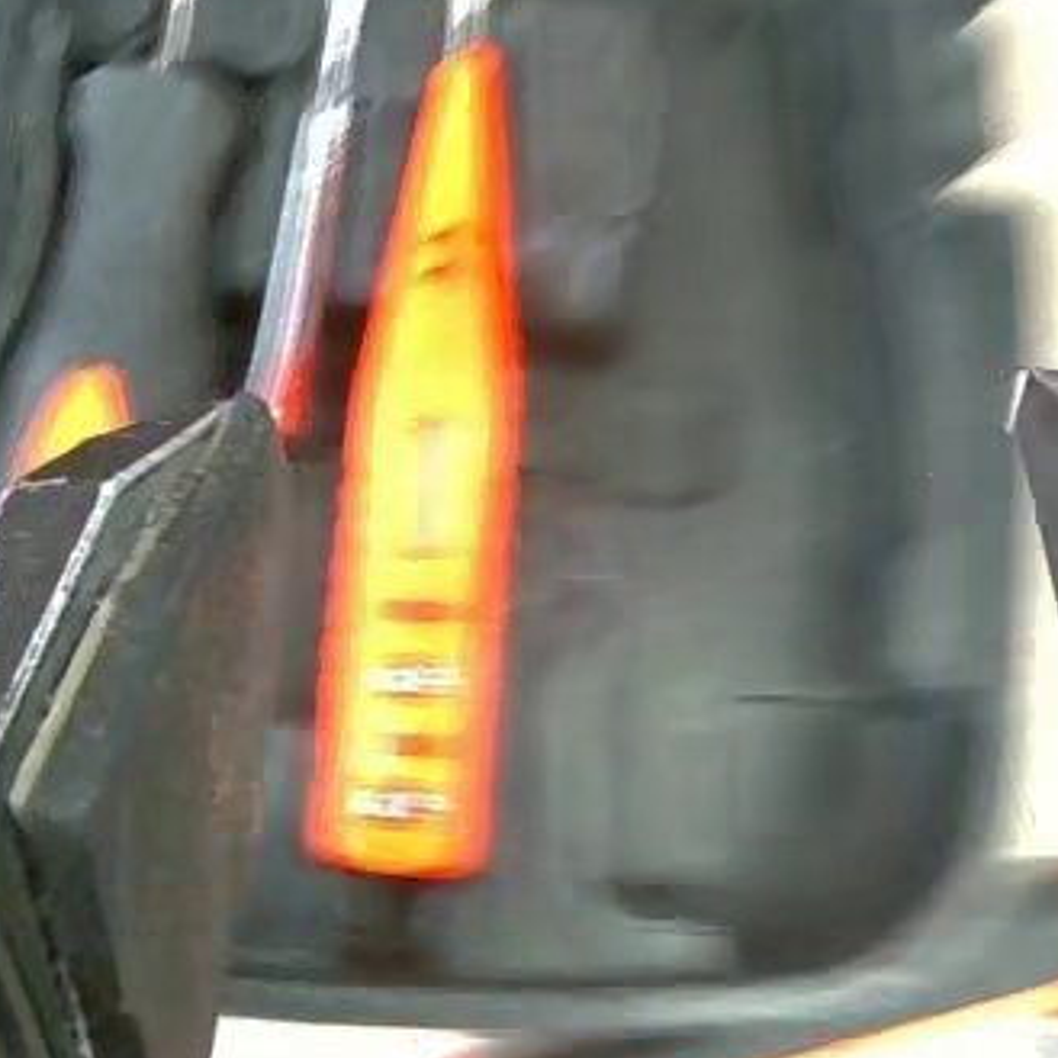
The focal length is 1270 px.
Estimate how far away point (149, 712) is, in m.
0.063
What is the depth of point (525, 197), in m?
0.171
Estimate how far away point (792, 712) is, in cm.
16.0
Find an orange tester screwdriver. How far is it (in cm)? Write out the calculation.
Location: (432, 451)
Opposite edges: (353, 397), (523, 411)
Apparent size = √((523 − 353)² + (411 − 397)²) = 171 px
True size ≈ 2.2 cm
Distance = focal length × true size ÷ apparent size = 1270 × 2.2 ÷ 171 = 16.3 cm
